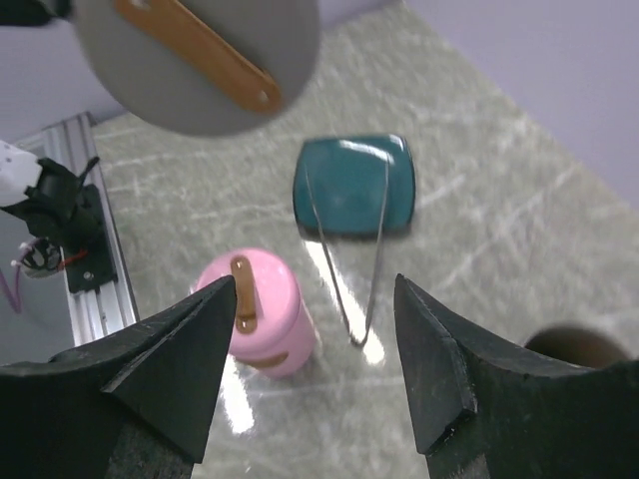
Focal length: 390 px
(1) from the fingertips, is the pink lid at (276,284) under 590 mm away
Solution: Yes.
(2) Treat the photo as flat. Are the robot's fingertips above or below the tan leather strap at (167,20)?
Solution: Below.
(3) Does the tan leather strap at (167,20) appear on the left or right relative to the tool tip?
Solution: Left.
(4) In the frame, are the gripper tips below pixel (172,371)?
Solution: No.
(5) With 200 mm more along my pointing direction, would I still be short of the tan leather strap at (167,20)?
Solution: No.
